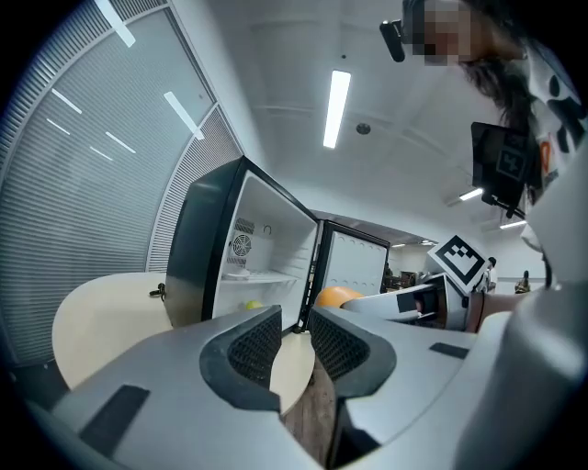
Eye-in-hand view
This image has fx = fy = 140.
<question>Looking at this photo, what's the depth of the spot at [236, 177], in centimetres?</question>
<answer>approximately 23.6 cm</answer>
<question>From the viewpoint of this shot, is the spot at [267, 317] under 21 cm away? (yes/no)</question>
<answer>yes</answer>
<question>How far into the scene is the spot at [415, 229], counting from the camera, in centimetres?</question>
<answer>approximately 267.9 cm</answer>
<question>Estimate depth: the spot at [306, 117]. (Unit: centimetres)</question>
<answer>approximately 202.3 cm</answer>
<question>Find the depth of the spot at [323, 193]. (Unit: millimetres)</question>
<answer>approximately 2832 mm</answer>
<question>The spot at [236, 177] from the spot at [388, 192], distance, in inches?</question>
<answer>approximately 136.7 in</answer>
